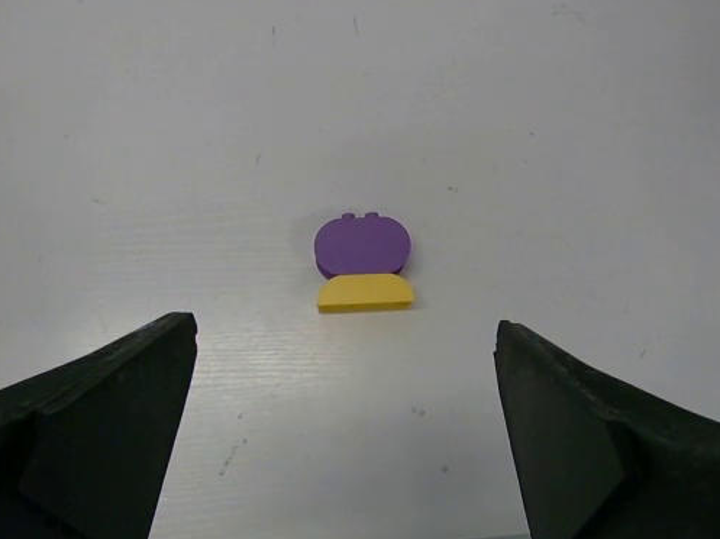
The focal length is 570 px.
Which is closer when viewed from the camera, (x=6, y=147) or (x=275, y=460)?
(x=275, y=460)

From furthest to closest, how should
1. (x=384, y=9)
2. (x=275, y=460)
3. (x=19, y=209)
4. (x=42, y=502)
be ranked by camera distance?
(x=384, y=9) > (x=19, y=209) > (x=275, y=460) > (x=42, y=502)

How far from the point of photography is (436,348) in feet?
1.284

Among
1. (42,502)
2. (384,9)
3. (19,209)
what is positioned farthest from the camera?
(384,9)

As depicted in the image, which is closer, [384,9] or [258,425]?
[258,425]

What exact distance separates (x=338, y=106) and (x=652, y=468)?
39.2 cm

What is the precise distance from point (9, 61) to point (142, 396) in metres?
0.421

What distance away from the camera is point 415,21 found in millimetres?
448

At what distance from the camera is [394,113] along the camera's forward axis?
16.89 inches

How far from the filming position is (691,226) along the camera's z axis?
41.9cm

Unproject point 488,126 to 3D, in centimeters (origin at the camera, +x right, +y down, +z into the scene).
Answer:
(9.8, -10.8, 43.0)

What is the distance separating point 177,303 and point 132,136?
0.426 feet

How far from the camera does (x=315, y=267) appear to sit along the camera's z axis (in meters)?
0.400

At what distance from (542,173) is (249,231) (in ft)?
0.721

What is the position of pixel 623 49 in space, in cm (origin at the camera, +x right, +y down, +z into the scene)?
(21.2, -17.6, 45.1)

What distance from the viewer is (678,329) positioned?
40.2cm

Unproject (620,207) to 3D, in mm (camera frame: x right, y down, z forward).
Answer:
(194, -46, 420)

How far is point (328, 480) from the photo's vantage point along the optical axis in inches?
14.57

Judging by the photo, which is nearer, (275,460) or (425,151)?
(275,460)

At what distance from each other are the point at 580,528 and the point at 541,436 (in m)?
0.022

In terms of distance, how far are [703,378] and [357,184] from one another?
281 mm

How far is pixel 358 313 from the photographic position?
15.51 inches

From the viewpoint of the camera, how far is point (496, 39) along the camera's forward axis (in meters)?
0.447
